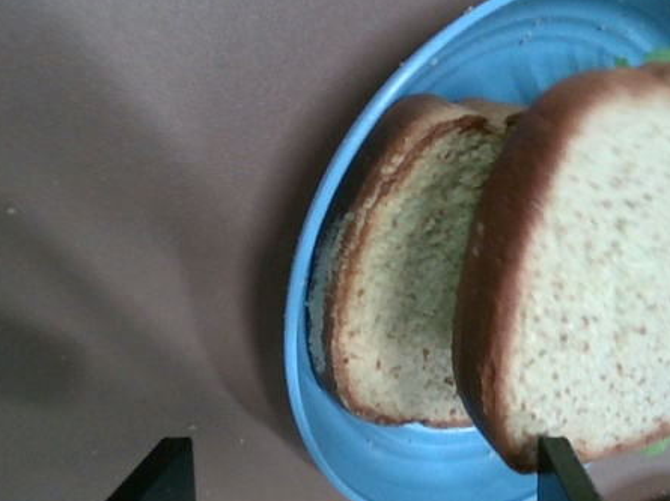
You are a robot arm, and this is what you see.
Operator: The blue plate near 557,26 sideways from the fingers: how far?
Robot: 58 millimetres right.
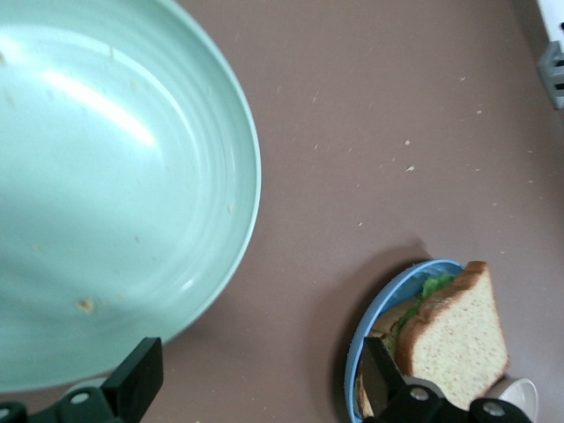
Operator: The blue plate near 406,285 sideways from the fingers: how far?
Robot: 124 millimetres right.
